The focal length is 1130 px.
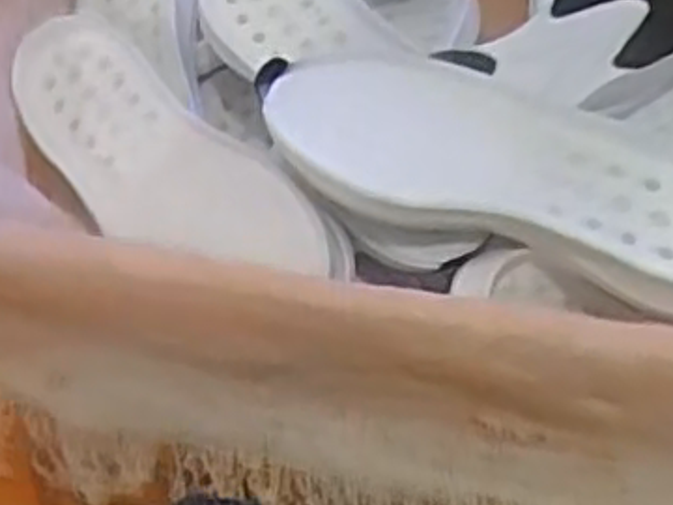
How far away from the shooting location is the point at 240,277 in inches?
23.23

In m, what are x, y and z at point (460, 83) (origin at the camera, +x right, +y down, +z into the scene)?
(0.076, -0.103, 0.700)

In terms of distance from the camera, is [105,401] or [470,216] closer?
[470,216]

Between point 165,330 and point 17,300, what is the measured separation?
0.08m

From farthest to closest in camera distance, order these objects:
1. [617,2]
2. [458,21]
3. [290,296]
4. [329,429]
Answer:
[458,21] > [617,2] > [329,429] > [290,296]

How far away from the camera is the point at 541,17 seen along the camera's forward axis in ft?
2.58

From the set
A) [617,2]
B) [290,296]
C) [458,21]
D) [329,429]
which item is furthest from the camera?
[458,21]

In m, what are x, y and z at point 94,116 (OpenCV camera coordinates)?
(-0.158, -0.088, 0.738)

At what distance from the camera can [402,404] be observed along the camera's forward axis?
63.1 cm

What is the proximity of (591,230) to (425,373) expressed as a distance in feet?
0.39

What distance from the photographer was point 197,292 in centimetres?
59.2

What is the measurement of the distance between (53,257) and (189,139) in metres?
0.15

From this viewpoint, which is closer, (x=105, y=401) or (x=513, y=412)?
(x=513, y=412)

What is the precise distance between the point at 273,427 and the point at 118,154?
202 mm

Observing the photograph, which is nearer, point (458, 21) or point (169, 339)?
point (169, 339)

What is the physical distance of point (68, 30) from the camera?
774 millimetres

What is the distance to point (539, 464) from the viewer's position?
2.146ft

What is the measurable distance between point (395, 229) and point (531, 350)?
0.12 metres

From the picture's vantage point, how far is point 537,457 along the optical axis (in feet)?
2.13

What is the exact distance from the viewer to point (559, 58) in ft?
2.50

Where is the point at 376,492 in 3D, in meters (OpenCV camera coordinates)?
(0.022, 0.133, 0.626)

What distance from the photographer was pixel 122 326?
0.62 m
